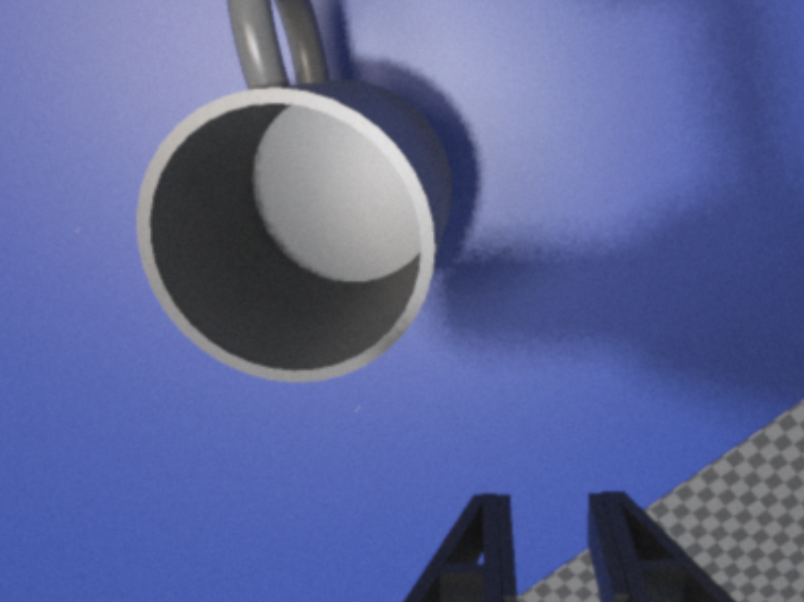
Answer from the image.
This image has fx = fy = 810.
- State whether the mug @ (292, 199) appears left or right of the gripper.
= left
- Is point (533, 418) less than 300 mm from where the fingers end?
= yes
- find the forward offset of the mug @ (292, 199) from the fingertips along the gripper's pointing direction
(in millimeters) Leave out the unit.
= 155
